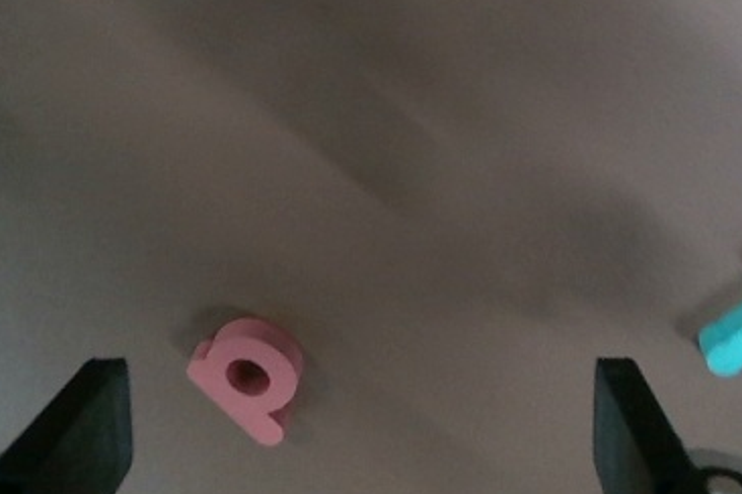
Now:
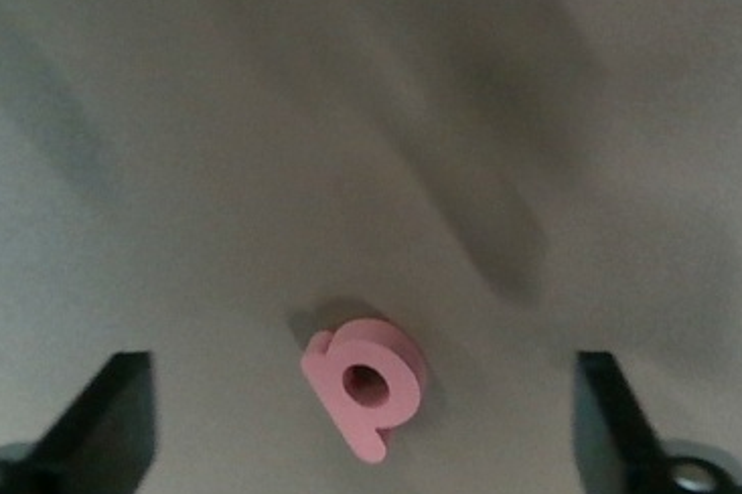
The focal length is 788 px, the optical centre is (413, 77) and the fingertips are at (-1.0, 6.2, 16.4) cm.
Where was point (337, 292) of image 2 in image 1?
[211, 301]
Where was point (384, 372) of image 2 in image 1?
[262, 362]
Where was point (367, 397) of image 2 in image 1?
[253, 387]
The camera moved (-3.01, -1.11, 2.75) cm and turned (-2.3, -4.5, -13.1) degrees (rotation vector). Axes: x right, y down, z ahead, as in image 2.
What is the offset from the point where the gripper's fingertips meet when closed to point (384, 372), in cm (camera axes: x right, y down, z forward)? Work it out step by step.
Match in image 1: (262, 362)
Lens distortion: small
Corrected for the turn = (262, 362) rotated by (2.3, 4.5, 13.1) degrees = (271, 290)
Disparity in x = 271 - 384 = -113 px
Pixels from centre = 271 - 413 = -142 px
Depth = (focal length · move right - pixels from centre · move ahead) / disparity = (788 · (-3.01) - (-142) · 2.75) / (-113) = (-2371.88 - (-390.5)) / (-113) = -1981.38 / (-113) = 17.5 cm
Right of the camera = (x - centre x) · depth / focal length = (384 - 413) · 17.5 / 788 = -0.6 cm
Down from the camera = (y - centre y) · depth / focal length = (372 - 77) · 17.5 / 788 = 6.6 cm
From the fingertips = (right, down, depth) - fingertips = (-0.6, 6.6, 17.5) - (-1.0, 6.2, 16.4) = (0.4, 0.4, 1.1) cm
Would the fingertips close on that exact spot? maybe
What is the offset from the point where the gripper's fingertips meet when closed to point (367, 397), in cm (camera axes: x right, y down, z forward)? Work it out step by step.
Match in image 1: (253, 387)
Lens distortion: small
Corrected for the turn = (253, 387) rotated by (2.3, 4.5, 13.1) degrees = (258, 311)
Disparity in x = 258 - 367 = -109 px
Pixels from centre = 258 - 413 = -155 px
Depth = (focal length · move right - pixels from centre · move ahead) / disparity = (788 · (-3.01) - (-155) · 2.75) / (-109) = (-2371.88 - (-426.25)) / (-109) = -1945.63 / (-109) = 17.8 cm
Right of the camera = (x - centre x) · depth / focal length = (367 - 413) · 17.8 / 788 = -1.0 cm
Down from the camera = (y - centre y) · depth / focal length = (397 - 77) · 17.8 / 788 = 7.2 cm
From the fingertips = (right, down, depth) - fingertips = (-1.0, 7.2, 17.8) - (-1.0, 6.2, 16.4) = (0.0, 1.0, 1.4) cm
Would the fingertips close on that exact spot? maybe
